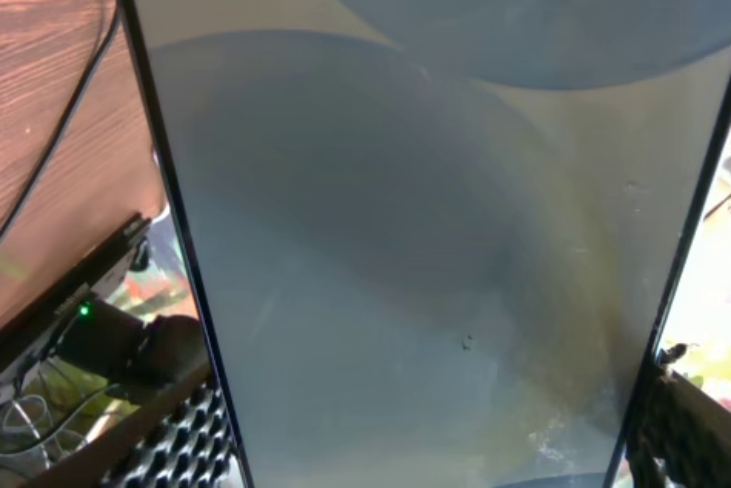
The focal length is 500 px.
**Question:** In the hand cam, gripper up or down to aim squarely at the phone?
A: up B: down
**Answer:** A

